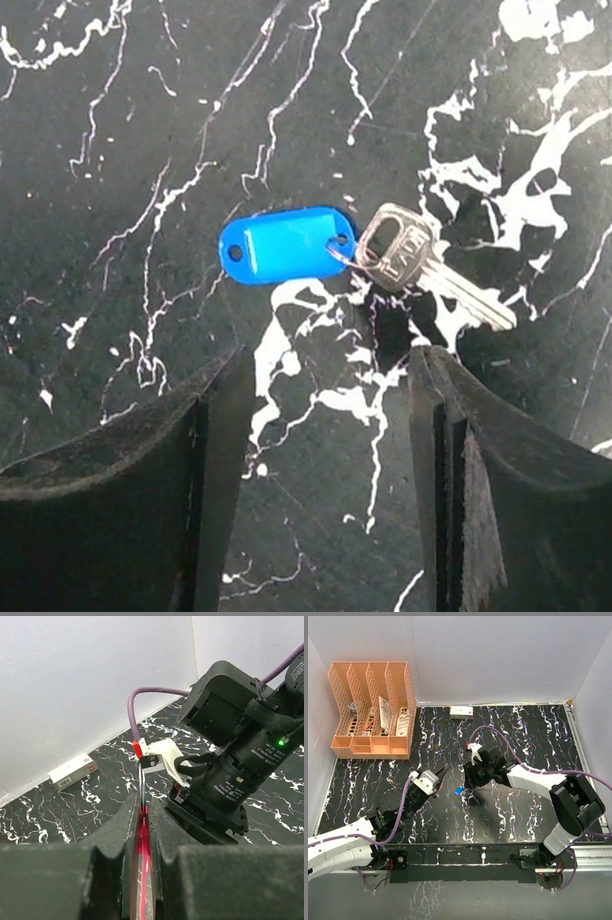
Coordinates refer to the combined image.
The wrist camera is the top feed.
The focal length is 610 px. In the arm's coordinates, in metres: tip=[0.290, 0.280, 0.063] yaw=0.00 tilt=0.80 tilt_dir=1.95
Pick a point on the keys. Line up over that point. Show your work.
Keys: pixel (391, 250)
Spot straight below the gripper: (385, 319)
Error right in the image ≈ 0.002 m
Error up in the image ≈ 0.022 m
Image right, in the arm's axes = (cos(yaw), sin(yaw)) = (cos(0.00), sin(0.00)) = (1.000, 0.000)
Image up, in the arm's axes = (-sin(yaw), cos(yaw)) = (0.000, 1.000)
Move = error right × image right + error up × image up = 0.002 × (1.000, 0.000) + 0.022 × (0.000, 1.000) = (0.002, 0.022) m
New position = tip + move = (0.290, 0.280) + (0.002, 0.022) = (0.292, 0.302) m
Length of the move = √(0.002² + 0.022²) = 0.022 m
Already lined up (within 0.02 m)? 0.022 ≥ 0.02, so no
